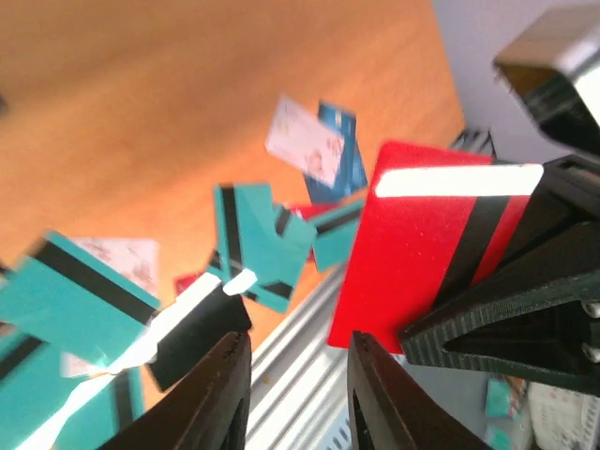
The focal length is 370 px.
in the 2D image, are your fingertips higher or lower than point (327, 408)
Higher
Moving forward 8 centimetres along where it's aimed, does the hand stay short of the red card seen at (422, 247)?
No
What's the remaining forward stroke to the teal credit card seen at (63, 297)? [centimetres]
10.6 centimetres
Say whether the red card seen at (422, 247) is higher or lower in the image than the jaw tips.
Higher
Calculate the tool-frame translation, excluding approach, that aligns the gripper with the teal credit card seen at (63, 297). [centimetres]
Left: 14.4 centimetres; down: 6.6 centimetres
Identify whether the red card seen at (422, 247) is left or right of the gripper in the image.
Right
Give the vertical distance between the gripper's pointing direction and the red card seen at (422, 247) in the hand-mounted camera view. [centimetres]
Up: 0.9 centimetres
